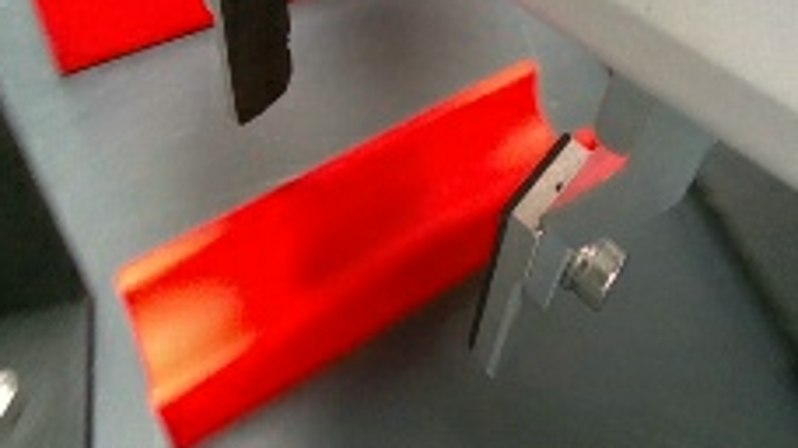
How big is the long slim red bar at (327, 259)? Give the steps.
True size ≈ 15.0 cm
Opposite edges: (144, 364), (552, 132)
Apparent size = sqrt((552 - 144)^2 + (364 - 132)^2) = 469 px
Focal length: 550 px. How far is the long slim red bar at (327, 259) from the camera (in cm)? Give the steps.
Distance = focal length * true size / apparent size = 550 * 15.0 / 469 = 17.6 cm
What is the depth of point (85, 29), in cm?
22.5
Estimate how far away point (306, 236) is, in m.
0.171
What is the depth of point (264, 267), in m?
0.167
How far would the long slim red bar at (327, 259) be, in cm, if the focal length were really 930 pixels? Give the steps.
Distance = focal length * true size / apparent size = 930 * 15.0 / 469 = 29.7 cm
